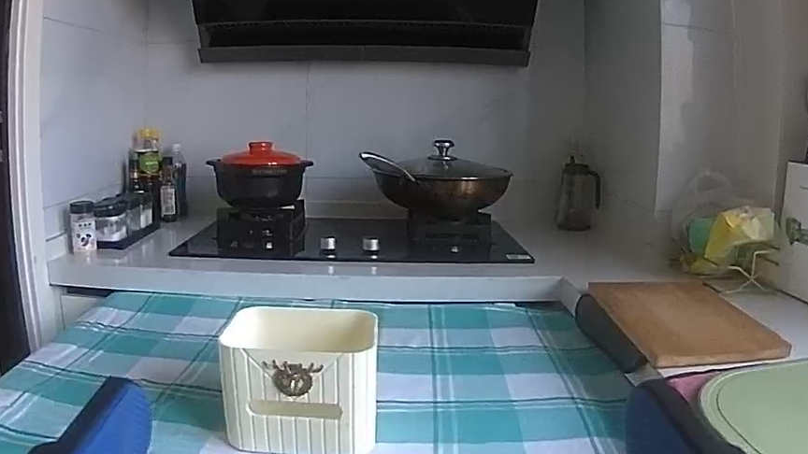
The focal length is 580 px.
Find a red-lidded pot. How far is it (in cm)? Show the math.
Pixel: (257, 177)
Opposite edges: (215, 177), (304, 172)
Apparent size = √((304 - 215)² + (177 - 172)²) = 89 px
Actual size ≈ 20.3 cm
Distance = focal length × actual size / apparent size = 580 × 20.3 / 89 = 132.3 cm
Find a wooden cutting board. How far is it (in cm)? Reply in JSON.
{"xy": [673, 321], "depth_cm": 72.4}
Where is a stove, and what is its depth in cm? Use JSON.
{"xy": [283, 233], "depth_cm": 127.7}
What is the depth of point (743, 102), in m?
1.00
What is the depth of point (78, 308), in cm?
105.0
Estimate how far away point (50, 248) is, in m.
1.03
